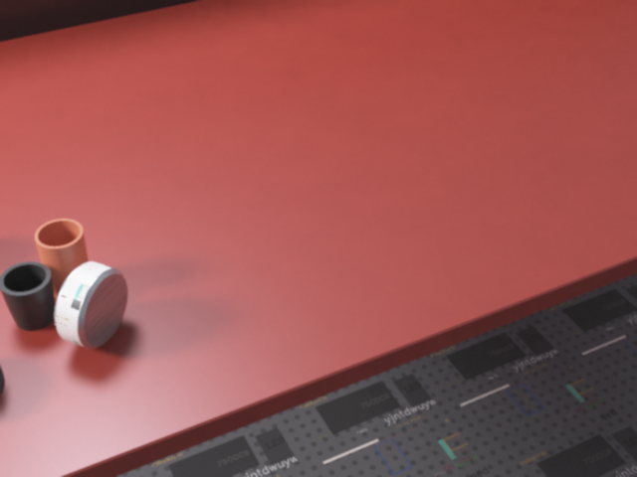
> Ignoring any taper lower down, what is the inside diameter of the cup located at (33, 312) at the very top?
43 mm
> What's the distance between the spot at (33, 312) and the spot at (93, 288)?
92 mm
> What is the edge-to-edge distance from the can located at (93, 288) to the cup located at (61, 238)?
29 mm
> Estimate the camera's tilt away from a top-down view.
50 deg
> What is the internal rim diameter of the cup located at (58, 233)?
44 mm
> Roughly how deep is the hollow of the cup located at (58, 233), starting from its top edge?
73 mm
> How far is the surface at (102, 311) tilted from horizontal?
90 deg
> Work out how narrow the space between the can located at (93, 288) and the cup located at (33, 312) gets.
33 mm
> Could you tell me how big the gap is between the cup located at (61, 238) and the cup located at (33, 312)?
5 mm
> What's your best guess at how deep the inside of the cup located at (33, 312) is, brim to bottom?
53 mm
